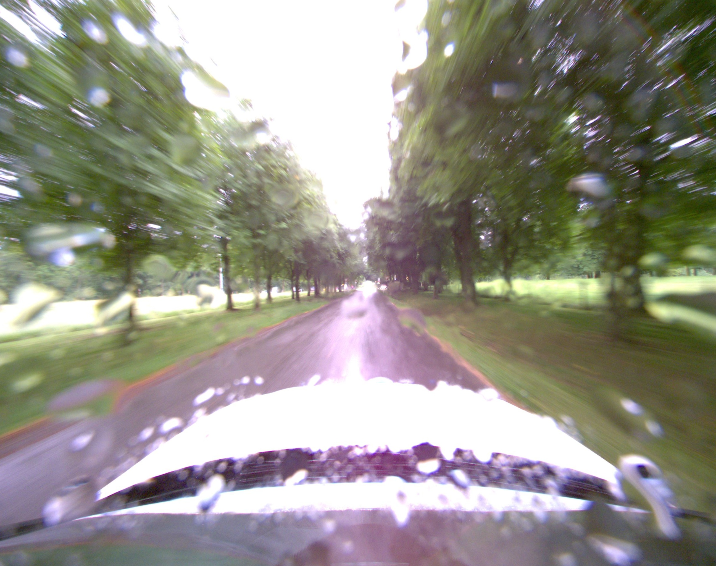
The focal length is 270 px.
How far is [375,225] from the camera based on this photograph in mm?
17333

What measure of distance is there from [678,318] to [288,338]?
13693mm

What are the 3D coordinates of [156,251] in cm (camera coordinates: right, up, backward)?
(-1148, 167, -1490)

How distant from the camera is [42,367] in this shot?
20.6 feet

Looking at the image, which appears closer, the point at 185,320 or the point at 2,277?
the point at 185,320

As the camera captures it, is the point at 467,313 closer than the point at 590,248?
Yes

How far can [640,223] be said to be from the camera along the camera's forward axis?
10521 millimetres

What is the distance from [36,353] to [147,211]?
639 cm

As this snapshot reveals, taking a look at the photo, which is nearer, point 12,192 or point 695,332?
point 12,192

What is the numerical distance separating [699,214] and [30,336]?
3085 centimetres

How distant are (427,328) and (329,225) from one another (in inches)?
654

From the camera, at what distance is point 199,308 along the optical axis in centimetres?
2771

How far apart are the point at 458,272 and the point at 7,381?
3508 centimetres

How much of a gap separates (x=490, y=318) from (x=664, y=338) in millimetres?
4800

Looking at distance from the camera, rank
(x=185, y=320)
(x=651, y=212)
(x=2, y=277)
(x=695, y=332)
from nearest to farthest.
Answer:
(x=695, y=332), (x=651, y=212), (x=185, y=320), (x=2, y=277)

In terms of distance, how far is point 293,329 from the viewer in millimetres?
9899

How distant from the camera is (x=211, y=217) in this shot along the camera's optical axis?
9376mm

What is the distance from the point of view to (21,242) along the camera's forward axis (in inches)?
422

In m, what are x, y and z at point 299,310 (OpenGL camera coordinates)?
(-3.91, -1.78, -16.37)

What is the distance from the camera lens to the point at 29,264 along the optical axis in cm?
7757

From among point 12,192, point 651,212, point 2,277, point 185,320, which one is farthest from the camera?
point 2,277

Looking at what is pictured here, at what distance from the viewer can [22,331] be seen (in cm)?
1400

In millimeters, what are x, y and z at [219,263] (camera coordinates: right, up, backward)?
(-13249, 1643, -24778)
